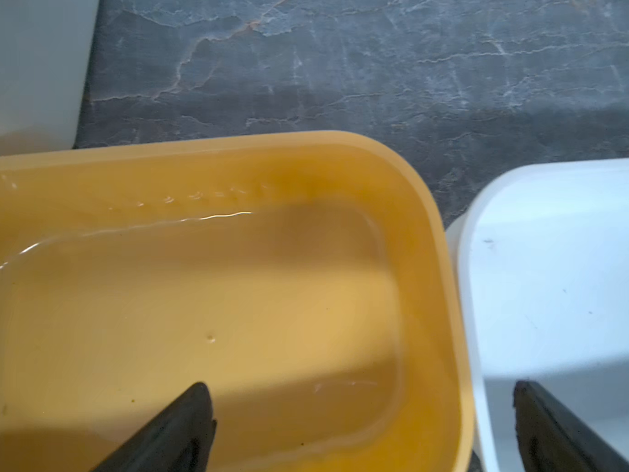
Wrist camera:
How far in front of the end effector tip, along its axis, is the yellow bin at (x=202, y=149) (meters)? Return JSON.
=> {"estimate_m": 0.066}
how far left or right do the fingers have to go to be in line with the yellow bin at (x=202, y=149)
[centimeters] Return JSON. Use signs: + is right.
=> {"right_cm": -6.5}
